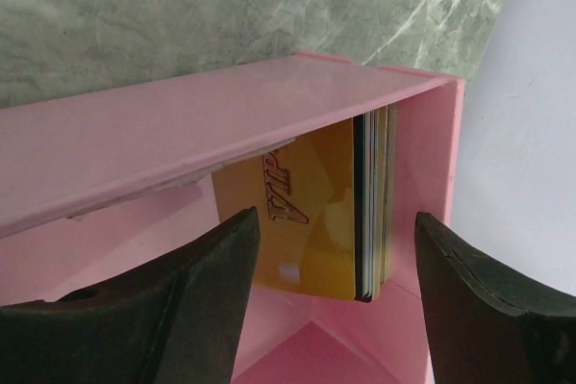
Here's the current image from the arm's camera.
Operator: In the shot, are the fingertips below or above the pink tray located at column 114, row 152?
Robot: Below
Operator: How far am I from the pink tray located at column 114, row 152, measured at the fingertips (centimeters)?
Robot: Roughly 8.0 cm
